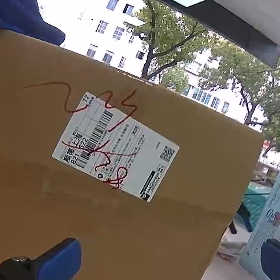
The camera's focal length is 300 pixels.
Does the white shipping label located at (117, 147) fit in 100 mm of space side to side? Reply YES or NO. YES
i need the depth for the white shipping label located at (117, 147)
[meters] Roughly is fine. 0.32
